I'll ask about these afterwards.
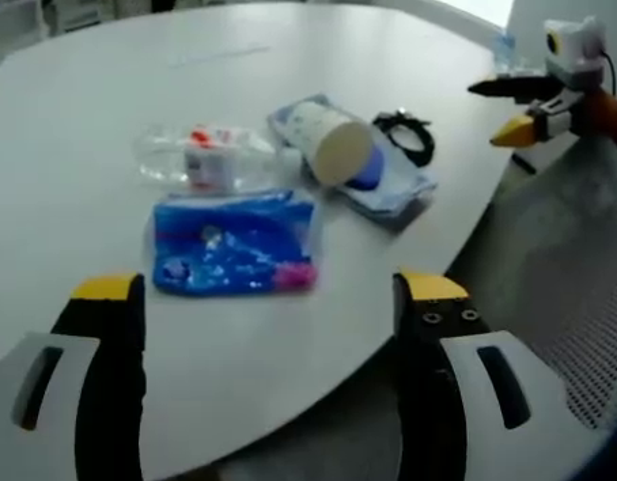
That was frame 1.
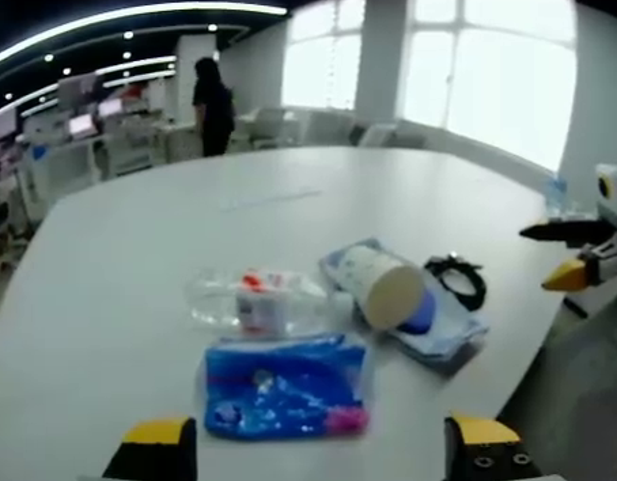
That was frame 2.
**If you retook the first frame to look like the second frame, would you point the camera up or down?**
up

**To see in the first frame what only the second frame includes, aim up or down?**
up

